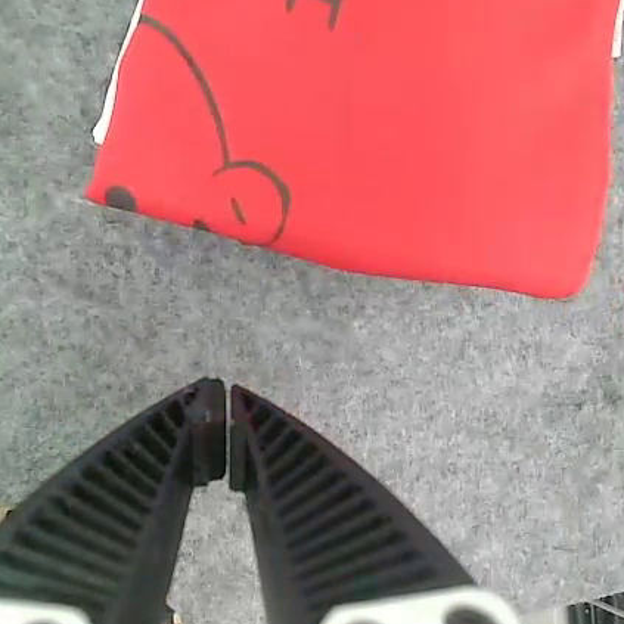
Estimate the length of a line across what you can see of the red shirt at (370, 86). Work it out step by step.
Physical size: about 14.0 cm
Edge pixels: (120, 53), (610, 119)
Size in pixels = sqrt((610 - 120)^2 + (119 - 53)^2) = 494 px
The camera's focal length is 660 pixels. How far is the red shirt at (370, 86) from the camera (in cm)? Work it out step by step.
Depth = focal length * physical size / size in pixels = 660 * 14.0 / 494 = 18.7 cm
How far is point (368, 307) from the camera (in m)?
0.279
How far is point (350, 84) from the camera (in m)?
0.190
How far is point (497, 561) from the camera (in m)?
0.310
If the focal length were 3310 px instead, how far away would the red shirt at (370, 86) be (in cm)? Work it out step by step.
Depth = focal length * physical size / size in pixels = 3310 * 14.0 / 494 = 93.8 cm
